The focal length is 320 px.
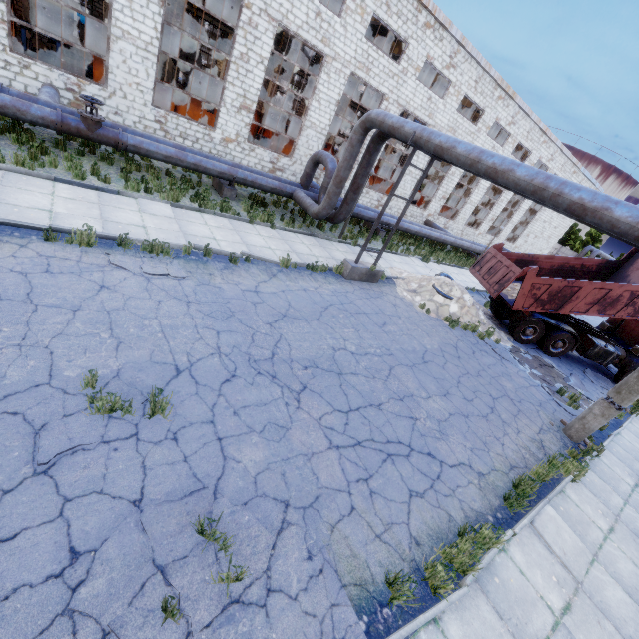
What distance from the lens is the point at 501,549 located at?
520cm

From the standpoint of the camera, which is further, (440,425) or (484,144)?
(484,144)

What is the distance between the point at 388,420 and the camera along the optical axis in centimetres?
660

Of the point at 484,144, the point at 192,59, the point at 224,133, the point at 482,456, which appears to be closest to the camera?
the point at 482,456

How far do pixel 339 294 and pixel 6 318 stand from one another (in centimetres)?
800

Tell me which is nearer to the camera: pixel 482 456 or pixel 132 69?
pixel 482 456

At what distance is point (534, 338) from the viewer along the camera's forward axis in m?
13.9

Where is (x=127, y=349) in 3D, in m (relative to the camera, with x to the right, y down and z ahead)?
(-3.23, 0.51, 5.36)

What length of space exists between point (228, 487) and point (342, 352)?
4328 millimetres

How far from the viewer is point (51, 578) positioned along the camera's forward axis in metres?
2.96

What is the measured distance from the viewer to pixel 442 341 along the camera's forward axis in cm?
1095

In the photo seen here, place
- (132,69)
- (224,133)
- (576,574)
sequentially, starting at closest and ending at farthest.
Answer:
(576,574) → (132,69) → (224,133)

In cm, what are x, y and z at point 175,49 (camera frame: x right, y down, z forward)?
(-803, -1503, 1778)

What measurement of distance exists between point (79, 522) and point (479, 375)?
33.0 feet

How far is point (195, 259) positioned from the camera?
866cm

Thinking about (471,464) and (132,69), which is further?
(132,69)

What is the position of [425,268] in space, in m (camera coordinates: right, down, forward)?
(6.12, -2.96, 18.39)

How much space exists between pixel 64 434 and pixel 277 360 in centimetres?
360

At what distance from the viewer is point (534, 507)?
620 centimetres

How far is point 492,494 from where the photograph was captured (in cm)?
611

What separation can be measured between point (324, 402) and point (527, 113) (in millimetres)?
30431

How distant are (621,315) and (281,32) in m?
34.7

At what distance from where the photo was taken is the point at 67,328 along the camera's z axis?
5211mm
